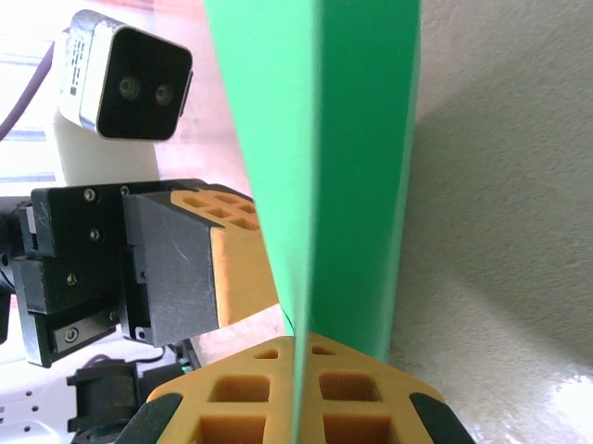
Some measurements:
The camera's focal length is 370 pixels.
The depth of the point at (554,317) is 0.09 m.
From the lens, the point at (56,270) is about 0.13 m away.
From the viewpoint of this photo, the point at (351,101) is 0.09 m away.
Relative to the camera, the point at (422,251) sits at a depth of 0.12 m.
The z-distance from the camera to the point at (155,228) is 0.13 m.
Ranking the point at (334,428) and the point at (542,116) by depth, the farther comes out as the point at (542,116).
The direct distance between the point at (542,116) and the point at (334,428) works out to 0.08 m.
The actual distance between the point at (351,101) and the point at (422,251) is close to 0.06 m.
